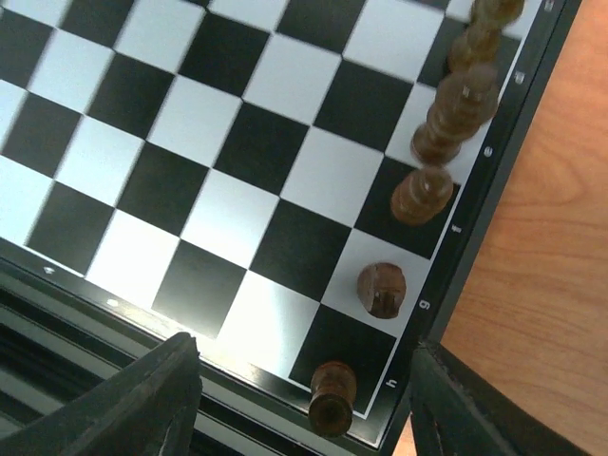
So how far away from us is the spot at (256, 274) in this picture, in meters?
It's roughly 0.148 meters from the lens.
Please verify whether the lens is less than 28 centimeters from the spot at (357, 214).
yes
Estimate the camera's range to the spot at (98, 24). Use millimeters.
166 millimeters from the camera.
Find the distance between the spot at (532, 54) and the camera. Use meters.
0.144 meters.
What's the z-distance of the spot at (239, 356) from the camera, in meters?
It's roughly 0.146 meters from the lens.
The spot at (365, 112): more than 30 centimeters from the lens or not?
no
